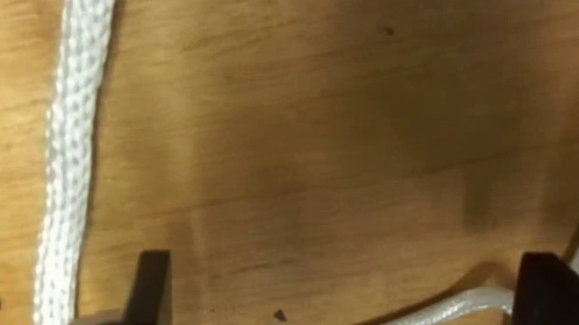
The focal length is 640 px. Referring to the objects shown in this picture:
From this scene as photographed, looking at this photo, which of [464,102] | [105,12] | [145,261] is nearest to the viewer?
[145,261]

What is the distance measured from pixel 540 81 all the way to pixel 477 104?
0.73 inches

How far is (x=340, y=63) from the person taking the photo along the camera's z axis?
0.618 feet

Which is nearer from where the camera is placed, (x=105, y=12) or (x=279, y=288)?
(x=105, y=12)

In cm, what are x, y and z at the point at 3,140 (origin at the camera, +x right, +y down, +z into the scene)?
(-8.6, -0.7, 18.6)

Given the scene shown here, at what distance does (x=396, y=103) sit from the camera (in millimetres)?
193

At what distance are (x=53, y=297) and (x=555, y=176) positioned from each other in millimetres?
159

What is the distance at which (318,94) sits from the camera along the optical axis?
19.0cm

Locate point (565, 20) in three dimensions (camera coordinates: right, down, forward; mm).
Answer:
(76, -40, 190)

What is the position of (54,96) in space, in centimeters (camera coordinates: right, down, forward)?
(-6.8, -1.9, 18.1)

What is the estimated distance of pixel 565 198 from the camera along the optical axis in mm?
205

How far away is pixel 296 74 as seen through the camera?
0.188 meters

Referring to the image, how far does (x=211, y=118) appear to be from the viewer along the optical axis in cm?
19.0

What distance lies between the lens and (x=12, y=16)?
17.7cm

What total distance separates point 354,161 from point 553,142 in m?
0.058

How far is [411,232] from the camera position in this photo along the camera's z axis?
0.671 feet

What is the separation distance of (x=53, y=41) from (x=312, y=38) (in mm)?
74

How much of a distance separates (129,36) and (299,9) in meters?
0.049

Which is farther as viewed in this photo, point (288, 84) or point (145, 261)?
point (288, 84)

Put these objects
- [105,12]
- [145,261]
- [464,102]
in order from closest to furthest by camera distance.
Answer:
[145,261] < [105,12] < [464,102]

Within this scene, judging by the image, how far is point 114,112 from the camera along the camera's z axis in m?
0.187

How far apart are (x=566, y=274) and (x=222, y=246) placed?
0.321 ft
